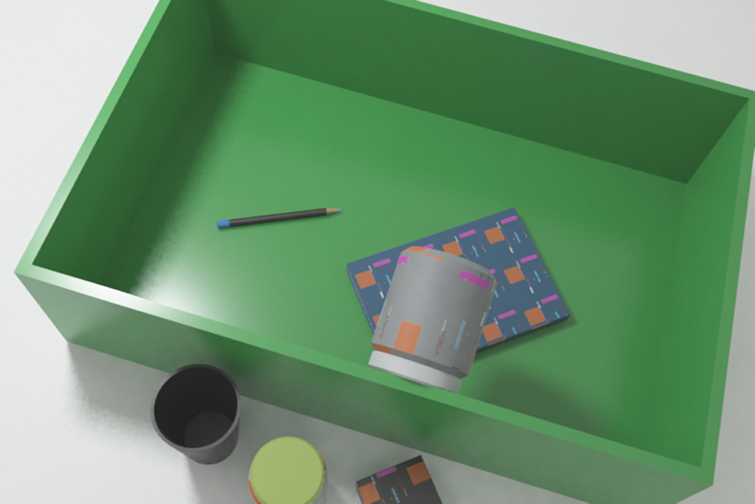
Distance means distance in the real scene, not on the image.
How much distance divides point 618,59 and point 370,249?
1.058ft

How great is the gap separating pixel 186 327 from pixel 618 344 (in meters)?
0.455

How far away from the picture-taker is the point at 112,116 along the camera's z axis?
824 mm

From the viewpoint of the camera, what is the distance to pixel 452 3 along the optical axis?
1118 mm

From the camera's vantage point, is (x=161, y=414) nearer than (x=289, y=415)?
Yes

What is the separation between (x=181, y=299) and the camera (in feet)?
3.017

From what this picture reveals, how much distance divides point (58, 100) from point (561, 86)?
574 mm

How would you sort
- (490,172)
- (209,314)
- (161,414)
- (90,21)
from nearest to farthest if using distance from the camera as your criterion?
1. (161,414)
2. (209,314)
3. (490,172)
4. (90,21)

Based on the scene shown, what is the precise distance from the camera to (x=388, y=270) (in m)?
0.931

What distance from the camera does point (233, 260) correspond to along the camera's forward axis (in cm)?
94.3

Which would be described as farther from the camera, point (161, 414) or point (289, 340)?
point (289, 340)

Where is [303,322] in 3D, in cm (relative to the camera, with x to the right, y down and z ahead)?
(-7.7, 7.3, 91.6)

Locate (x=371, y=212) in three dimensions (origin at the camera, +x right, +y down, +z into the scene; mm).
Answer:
(-7, -44, 977)

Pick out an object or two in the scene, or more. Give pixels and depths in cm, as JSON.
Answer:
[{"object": "jar", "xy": [288, 473], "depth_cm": 75.6}]

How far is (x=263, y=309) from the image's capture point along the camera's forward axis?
920 millimetres

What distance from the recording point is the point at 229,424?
2.835 ft

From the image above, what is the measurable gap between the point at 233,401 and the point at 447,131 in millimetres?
417

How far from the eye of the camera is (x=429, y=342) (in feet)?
2.351
